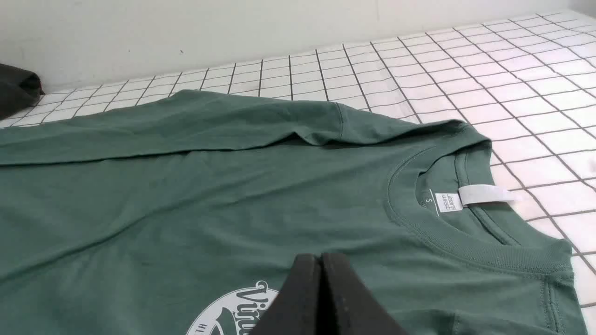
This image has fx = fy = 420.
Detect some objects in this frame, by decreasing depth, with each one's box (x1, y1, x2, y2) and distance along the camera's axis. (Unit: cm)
1. black fabric item: [0, 64, 44, 120]; 68.7 cm
2. green t-shirt: [0, 91, 586, 335]; 39.5 cm

